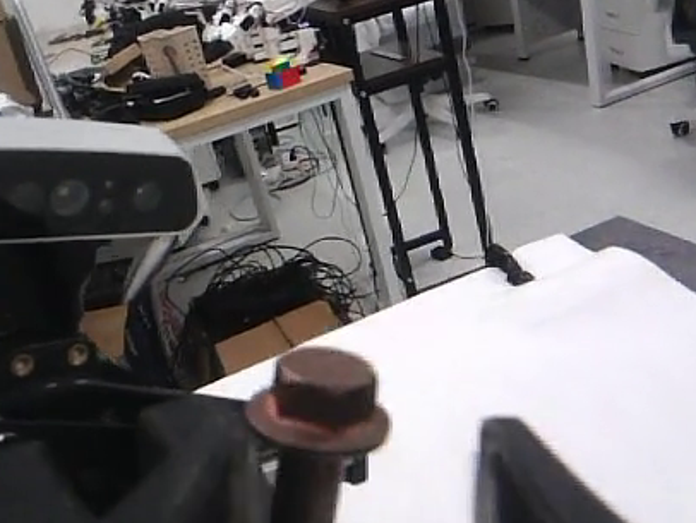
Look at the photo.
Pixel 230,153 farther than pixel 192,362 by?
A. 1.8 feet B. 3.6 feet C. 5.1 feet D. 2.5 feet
C

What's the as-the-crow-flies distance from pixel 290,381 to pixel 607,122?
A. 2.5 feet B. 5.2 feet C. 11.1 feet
C

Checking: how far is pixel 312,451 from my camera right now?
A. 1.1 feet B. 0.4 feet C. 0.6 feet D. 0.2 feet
B

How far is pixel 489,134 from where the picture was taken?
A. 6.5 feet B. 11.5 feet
B

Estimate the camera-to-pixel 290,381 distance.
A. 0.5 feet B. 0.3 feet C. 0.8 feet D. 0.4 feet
D

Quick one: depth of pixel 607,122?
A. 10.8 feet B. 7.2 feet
A

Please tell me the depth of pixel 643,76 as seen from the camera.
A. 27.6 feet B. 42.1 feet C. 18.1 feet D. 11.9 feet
D

